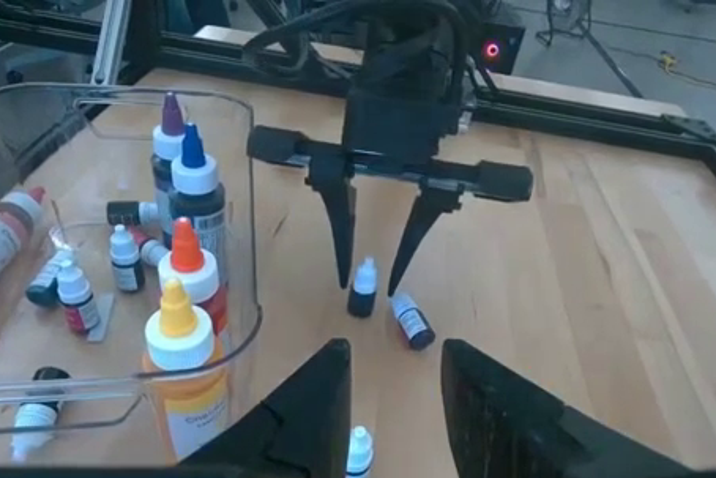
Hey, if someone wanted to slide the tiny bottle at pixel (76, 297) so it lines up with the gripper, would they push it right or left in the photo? Right.
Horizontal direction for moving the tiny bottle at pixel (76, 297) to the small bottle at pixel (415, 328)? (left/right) Right.
